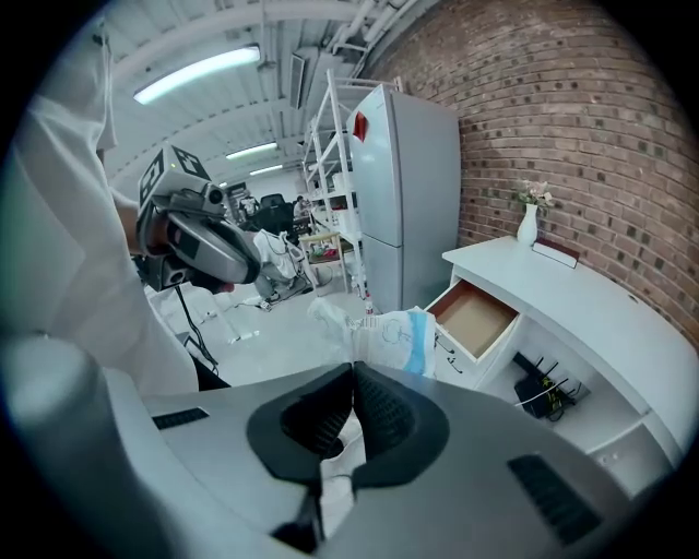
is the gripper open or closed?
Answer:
mostly closed
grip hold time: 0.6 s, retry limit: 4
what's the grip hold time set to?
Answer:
the grip hold time is 0.6 s.
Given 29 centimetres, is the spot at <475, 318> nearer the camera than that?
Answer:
nope
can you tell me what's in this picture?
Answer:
it's a fisheye view from a gripper in a workshop-like room, with a person in white holding another gripper device on the left, a grey fridge, white shelving, and a white cabinet with a pulled-out drawer against a brick wall.
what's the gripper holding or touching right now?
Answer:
it's got a thin white piece of what looks like plastic or cloth between its black fingertips.
